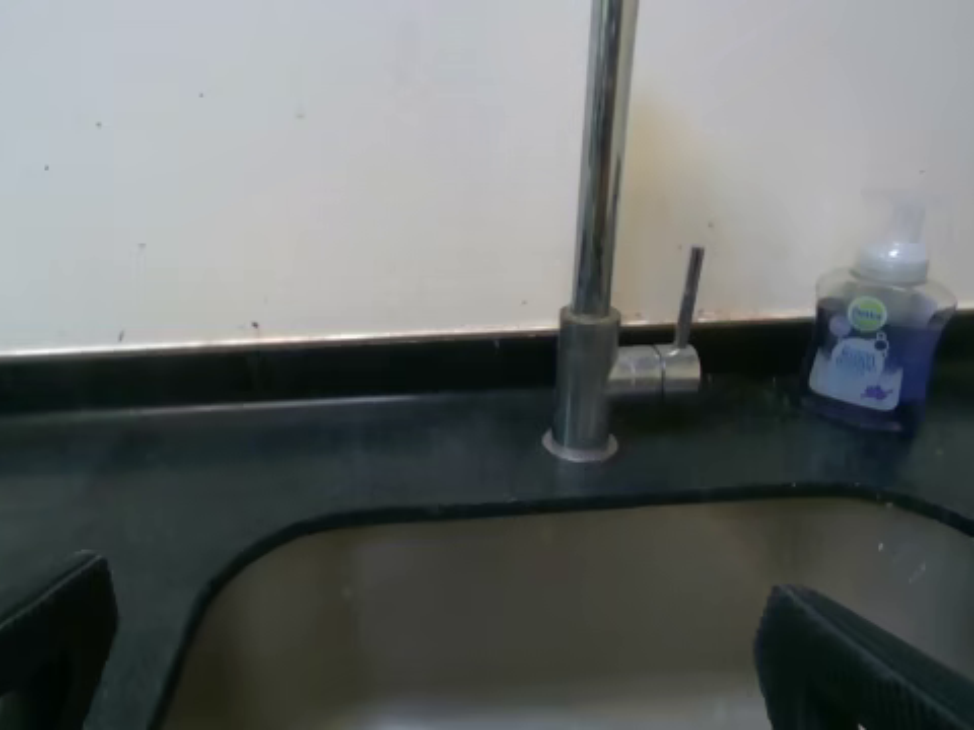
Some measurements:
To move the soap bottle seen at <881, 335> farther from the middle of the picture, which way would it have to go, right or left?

Right

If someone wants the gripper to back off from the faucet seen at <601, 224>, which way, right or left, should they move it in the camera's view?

Left

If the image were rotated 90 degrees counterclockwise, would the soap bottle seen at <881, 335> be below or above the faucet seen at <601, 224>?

Above

